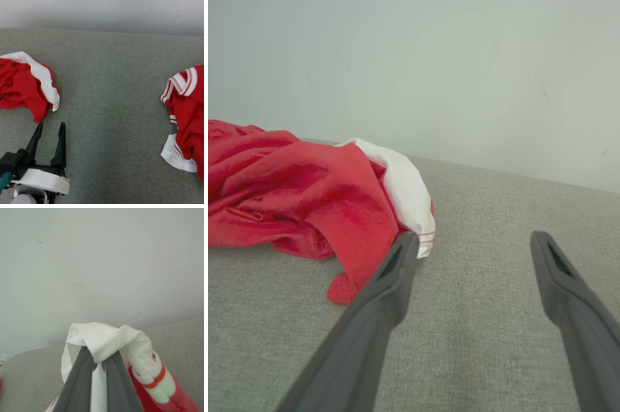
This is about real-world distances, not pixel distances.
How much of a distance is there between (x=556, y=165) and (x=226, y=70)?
0.644 m

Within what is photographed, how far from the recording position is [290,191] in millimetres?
179

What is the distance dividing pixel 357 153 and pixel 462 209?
0.111 m

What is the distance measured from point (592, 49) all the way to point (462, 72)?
221 millimetres

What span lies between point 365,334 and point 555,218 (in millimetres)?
247

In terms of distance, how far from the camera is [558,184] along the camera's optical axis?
35.4cm

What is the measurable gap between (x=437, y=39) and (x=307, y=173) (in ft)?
1.323

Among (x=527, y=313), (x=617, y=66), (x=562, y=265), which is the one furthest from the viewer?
(x=617, y=66)

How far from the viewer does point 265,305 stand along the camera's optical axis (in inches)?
6.89

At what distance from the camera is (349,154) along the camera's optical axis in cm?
19.2

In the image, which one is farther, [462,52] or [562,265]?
[462,52]

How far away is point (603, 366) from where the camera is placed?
0.051 m

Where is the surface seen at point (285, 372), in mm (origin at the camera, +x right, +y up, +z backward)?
(-62, -81, -144)

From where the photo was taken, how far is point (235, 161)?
196mm

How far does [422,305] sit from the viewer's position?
0.173 metres

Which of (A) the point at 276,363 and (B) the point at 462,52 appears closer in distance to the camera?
(A) the point at 276,363

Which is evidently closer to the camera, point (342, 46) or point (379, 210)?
point (379, 210)

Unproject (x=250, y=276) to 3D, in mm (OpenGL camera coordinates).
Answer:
(-100, -44, -192)

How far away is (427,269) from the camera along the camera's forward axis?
0.197m

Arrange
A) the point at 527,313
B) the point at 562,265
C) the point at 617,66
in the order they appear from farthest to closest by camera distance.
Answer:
the point at 617,66, the point at 527,313, the point at 562,265

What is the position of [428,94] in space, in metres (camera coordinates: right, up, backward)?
(0.028, 0.201, -0.517)

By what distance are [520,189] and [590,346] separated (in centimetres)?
28.3

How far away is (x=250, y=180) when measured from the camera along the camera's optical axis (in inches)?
7.39
